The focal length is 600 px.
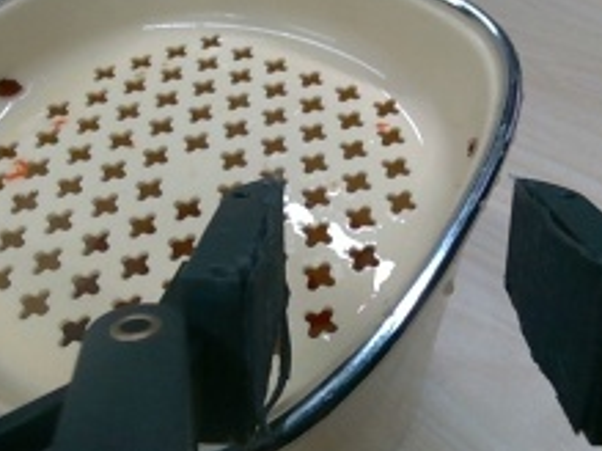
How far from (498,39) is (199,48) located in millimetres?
93

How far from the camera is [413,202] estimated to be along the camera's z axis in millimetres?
145

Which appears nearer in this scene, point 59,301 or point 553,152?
point 59,301

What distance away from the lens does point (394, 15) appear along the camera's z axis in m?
0.16

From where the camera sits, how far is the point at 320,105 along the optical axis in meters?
0.17

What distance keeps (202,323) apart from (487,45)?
0.10 meters

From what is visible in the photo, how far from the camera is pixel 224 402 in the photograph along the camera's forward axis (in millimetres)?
76

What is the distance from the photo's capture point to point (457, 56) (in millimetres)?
148

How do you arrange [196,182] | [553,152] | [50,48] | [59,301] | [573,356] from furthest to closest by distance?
[553,152] > [50,48] > [196,182] > [59,301] > [573,356]

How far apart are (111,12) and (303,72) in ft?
0.21

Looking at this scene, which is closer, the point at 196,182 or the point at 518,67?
the point at 518,67

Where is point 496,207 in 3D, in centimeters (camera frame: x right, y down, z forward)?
(9.0, -0.8, 27.0)

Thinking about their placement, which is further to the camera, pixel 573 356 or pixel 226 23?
pixel 226 23

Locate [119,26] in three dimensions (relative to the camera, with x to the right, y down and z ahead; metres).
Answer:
(-0.057, -0.063, 0.188)

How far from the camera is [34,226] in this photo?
0.15 metres

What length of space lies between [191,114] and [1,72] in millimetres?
54

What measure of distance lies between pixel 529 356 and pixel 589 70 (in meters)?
0.18

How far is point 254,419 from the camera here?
7.6 cm

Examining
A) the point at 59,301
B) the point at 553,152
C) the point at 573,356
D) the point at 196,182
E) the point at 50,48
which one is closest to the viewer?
the point at 573,356

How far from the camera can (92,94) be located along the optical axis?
179 millimetres

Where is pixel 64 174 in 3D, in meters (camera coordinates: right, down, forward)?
(-0.061, -0.013, 0.159)

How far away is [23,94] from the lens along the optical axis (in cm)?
17.5

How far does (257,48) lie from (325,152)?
0.163 ft
